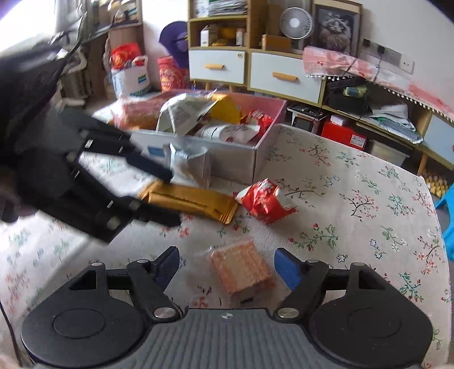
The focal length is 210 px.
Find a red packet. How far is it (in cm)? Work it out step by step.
Position in the image: (265, 201)
Endpoints: (251, 214), (281, 190)
Size in the image = √((281 − 251)² + (214 − 190)²) = 38 px
Real size ≈ 3.3 cm
Depth = focal length × real size ÷ size in the image = 210 × 3.3 ÷ 38 = 18.2 cm
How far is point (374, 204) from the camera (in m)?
0.216
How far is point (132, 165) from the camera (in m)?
0.187
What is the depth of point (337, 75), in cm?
71.2
